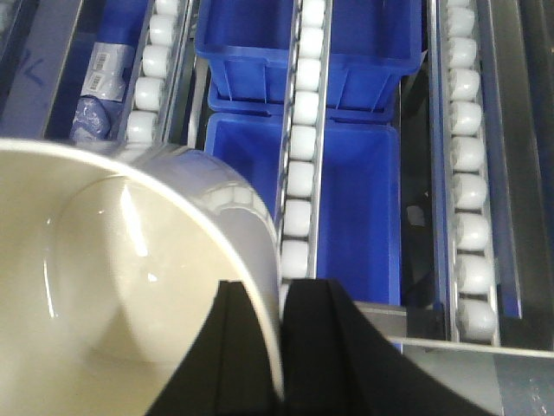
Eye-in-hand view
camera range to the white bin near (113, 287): 17 centimeters
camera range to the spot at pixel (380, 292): 73 centimeters
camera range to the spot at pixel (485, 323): 34 centimeters
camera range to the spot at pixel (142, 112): 39 centimeters
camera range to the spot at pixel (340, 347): 8 centimeters
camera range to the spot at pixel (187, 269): 16 centimeters
